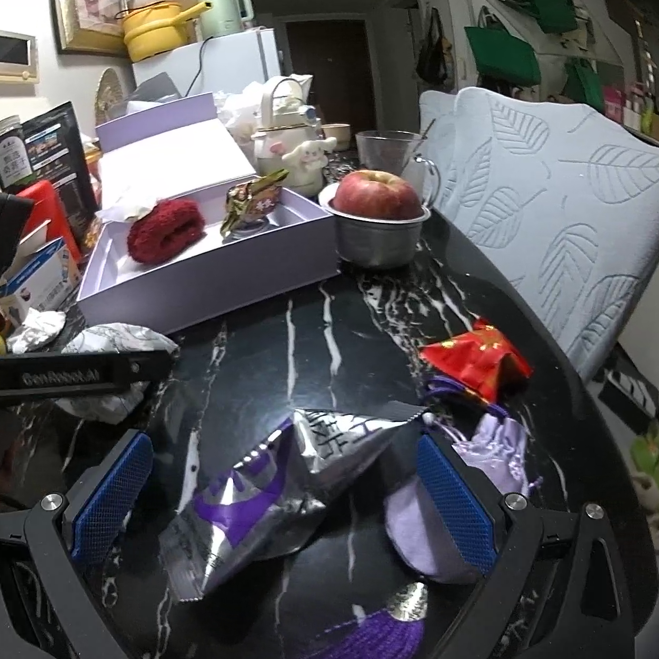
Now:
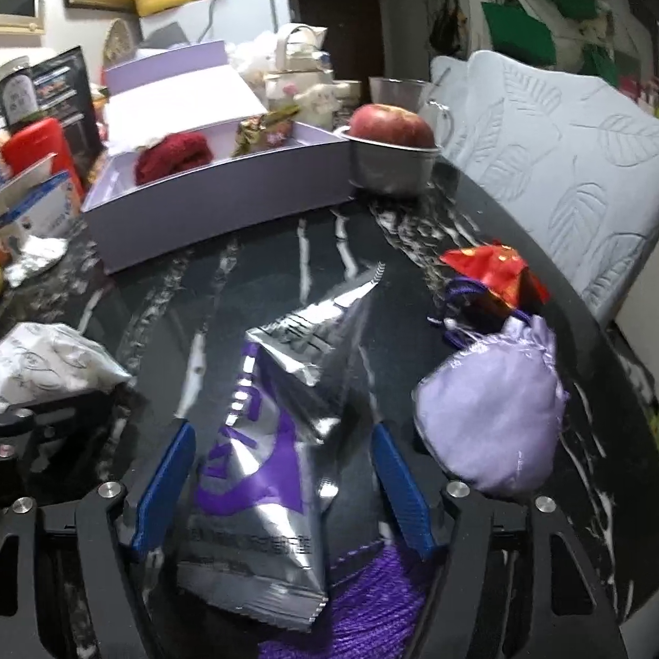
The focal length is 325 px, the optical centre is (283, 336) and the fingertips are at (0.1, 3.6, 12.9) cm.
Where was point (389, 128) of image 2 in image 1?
[373, 201]
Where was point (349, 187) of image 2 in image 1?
[337, 260]
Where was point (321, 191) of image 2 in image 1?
[308, 270]
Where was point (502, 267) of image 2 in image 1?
[482, 358]
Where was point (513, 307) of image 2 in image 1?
[489, 402]
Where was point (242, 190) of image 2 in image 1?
[231, 275]
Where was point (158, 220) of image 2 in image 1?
[151, 307]
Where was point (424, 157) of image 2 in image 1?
[410, 227]
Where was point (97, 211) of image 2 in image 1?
[94, 297]
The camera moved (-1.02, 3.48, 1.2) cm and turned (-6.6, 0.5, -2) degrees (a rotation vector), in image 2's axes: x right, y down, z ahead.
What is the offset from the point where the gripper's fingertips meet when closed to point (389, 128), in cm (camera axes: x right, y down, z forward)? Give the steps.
In image 1: (373, 201)
Lens distortion: too large to triangulate
Estimated depth ≈ 21.0 cm
Right of the camera ≈ 8.4 cm
Down from the camera ≈ -16.6 cm
From the fingertips = (right, down, depth) - fingertips = (8.4, -16.6, 21.0) - (0.1, 3.6, 12.9) = (8.3, -20.2, 8.1) cm
Would closing now pinch that exact spot? no
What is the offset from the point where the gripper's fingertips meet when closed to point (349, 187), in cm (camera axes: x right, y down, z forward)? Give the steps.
In image 1: (337, 260)
Lens distortion: too large to triangulate
Estimated depth ≈ 26.1 cm
Right of the camera ≈ 5.8 cm
Down from the camera ≈ -13.2 cm
From the fingertips = (right, down, depth) - fingertips = (5.8, -13.2, 26.1) - (0.1, 3.6, 12.9) = (5.7, -16.8, 13.2) cm
Would closing now pinch that exact spot? no
